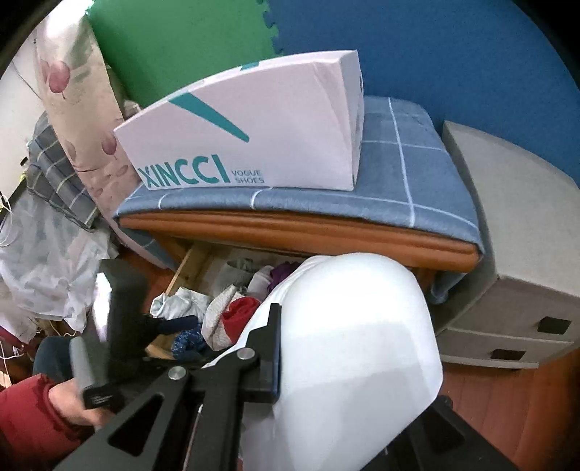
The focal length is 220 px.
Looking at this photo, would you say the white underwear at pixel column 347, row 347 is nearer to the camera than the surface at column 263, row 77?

Yes

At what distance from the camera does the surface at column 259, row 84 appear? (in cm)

14.1

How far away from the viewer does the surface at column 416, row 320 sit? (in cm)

8.2

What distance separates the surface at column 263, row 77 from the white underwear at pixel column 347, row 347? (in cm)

18.6

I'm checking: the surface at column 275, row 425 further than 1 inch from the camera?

Yes

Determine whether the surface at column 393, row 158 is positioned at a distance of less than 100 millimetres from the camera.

No

